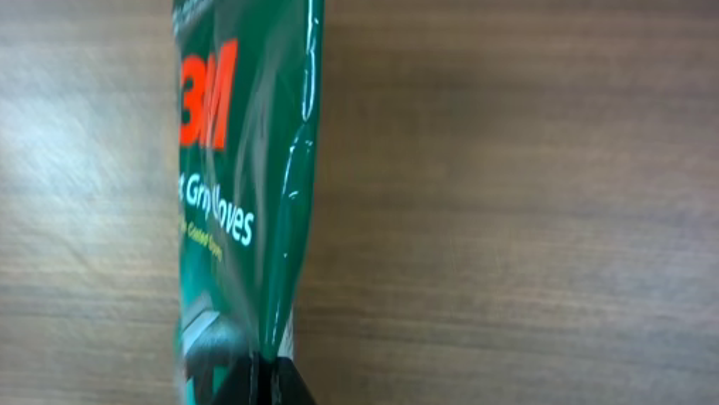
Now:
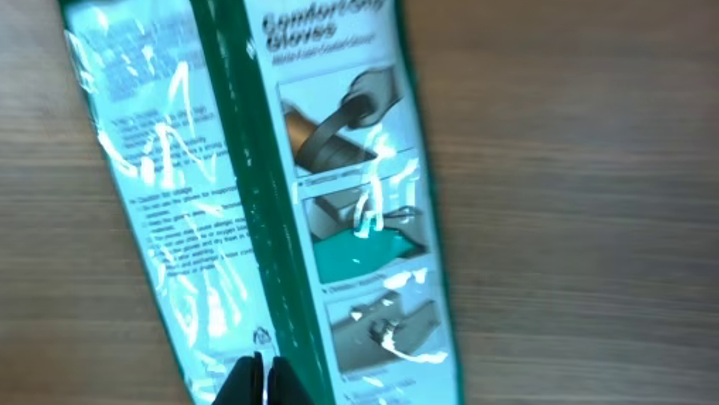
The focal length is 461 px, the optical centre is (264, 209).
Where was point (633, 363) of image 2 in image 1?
out of view
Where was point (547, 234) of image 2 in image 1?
[680, 395]
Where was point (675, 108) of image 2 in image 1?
out of view
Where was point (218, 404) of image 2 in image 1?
on the gripper
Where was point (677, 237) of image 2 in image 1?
out of view
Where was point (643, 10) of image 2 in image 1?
out of view
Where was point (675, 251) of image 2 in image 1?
out of view
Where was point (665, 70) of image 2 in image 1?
out of view
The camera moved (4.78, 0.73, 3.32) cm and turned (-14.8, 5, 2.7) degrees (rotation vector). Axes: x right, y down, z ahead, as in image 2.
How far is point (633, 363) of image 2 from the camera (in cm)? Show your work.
Match in image 1: out of view, so can't triangulate
Depth by eye ≈ 23.6 cm
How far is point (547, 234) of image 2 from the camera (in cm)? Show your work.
Match in image 1: (680, 395)
Lens distortion: small
With the camera's turn undone = (680, 395) rotated by (14.8, -5, -2.7) degrees = (596, 243)
Shift in x = 596 - 547 = 49 px
Pixels from centre = 596 - 264 = 332 px
Depth = (focal length * move right - pixels from centre * move ahead) / shift = (461 * 4.78 - 332 * 3.32) / 49 = (2203.58 - 1102.24) / 49 = 1101.34 / 49 = 22.5 cm
